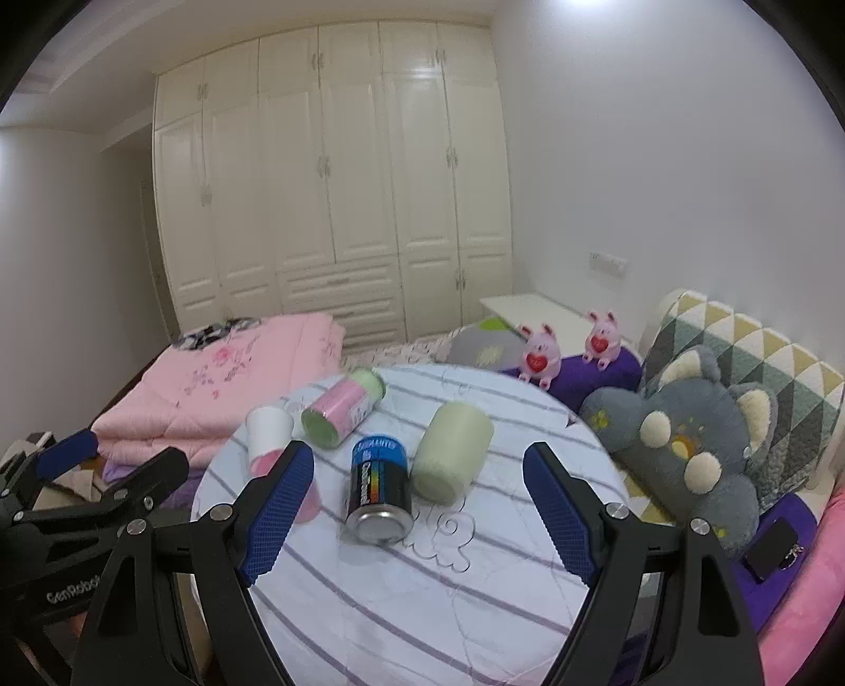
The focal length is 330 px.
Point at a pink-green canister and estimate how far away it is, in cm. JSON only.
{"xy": [347, 403], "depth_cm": 43.9}
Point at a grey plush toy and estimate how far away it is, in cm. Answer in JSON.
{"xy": [667, 434], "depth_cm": 58.6}
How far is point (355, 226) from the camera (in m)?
1.84
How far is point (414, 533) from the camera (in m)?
0.30
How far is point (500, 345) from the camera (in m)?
1.30
